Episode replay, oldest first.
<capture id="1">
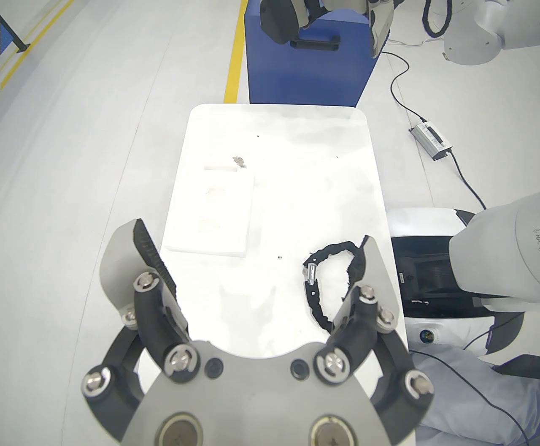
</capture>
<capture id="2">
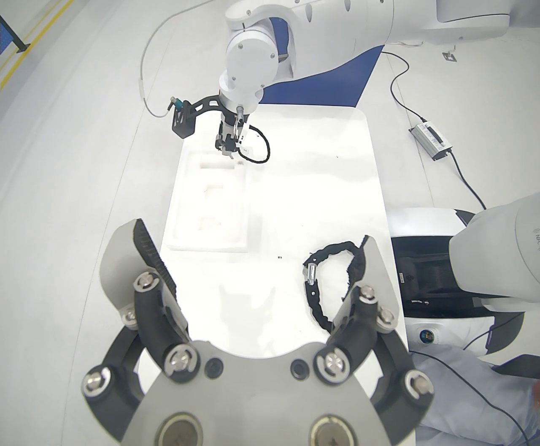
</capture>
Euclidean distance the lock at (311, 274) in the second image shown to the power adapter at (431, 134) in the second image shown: 62 inches
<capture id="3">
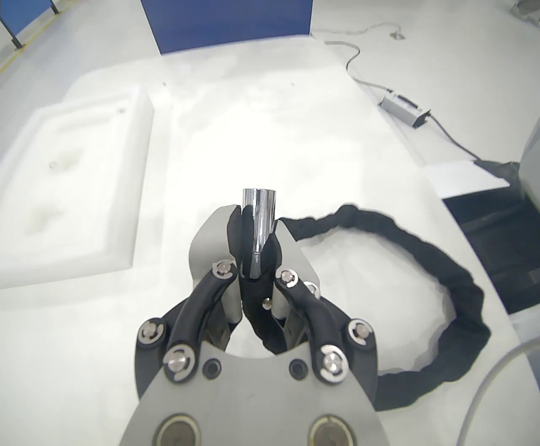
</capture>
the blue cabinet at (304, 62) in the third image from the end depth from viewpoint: 24 inches
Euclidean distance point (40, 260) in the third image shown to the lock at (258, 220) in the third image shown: 9 inches
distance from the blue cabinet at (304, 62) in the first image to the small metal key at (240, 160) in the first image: 15 inches
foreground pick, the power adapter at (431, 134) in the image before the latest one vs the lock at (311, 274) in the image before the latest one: the lock
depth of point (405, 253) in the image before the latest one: 33 inches
